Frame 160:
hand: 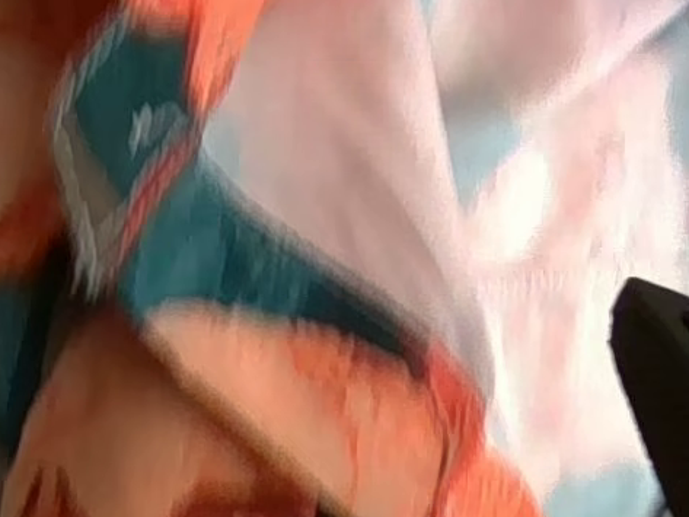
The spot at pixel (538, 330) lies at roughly 22.8 centimeters from the camera.
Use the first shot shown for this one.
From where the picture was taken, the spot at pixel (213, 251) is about 13.5 centimeters away.
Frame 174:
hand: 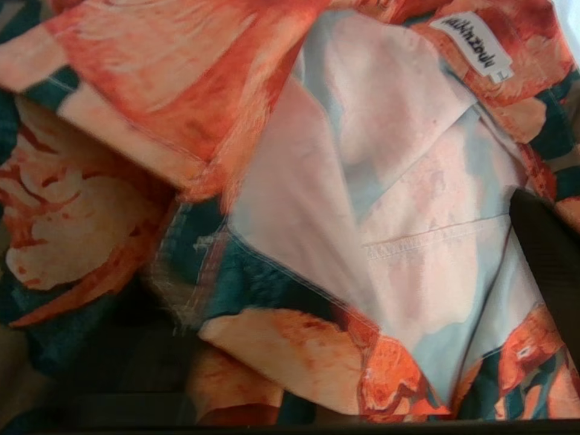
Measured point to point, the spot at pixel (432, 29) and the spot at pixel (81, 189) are 17.8 centimeters apart.
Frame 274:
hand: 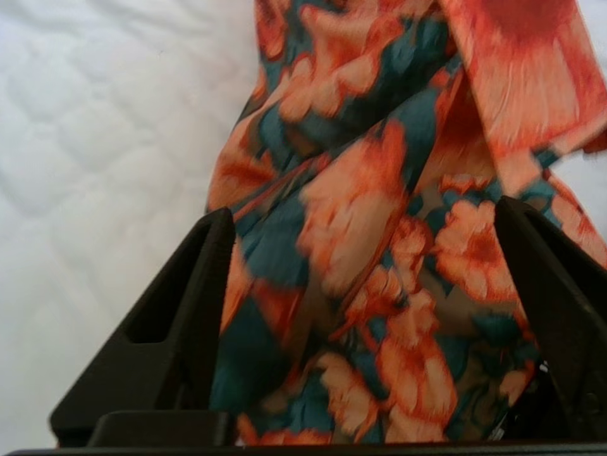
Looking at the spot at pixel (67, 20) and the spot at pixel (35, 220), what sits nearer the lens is the spot at pixel (35, 220).
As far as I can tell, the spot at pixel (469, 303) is 33.8 centimeters from the camera.
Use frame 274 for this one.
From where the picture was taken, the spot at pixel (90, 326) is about 33.1 centimeters away.
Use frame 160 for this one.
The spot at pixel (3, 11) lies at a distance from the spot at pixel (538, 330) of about 14.5 centimeters.
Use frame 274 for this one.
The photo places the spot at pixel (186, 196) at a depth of 36.9 centimeters.
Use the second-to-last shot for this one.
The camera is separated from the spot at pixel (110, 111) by 10.2 centimeters.
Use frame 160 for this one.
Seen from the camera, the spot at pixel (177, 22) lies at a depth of 12.2 centimeters.
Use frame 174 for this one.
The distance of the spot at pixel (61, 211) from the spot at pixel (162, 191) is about 2.5 centimeters.
